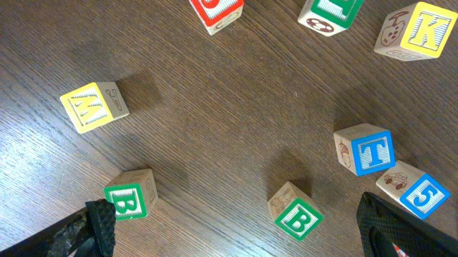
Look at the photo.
How far ahead along the tool axis is the green-faced block at (298,217) from the TCP? (in centimetres) Number only. -> 6.5
What left/right and up/down correction puts the green-faced block at (298,217) dead ahead of the jaws? (in centimetres) Number only. Use signs: + is right and up. -> 5.6, -7.4
Which way is the red-printed block at (218,11) from the fingertips, left or right, and how far? (in centimetres) Number only. Count right as positive. -> -0.6
How far must I push the gripper forward so the fingertips line up with the red-printed block at (218,11)? (in centimetres) Number only. -> 10.3
With 20 cm more along my pointing direction, would I still be short of the cube at (94,104)? Return a boolean. -> False
Which way is the cube at (94,104) from the fingertips, left or right, and how far? (in centimetres) Number only. Positive means right. -> -9.7
To point directly at the red-printed block at (218,11), which way does the arm need to shift in the wrist camera view, upward or downward? -> up
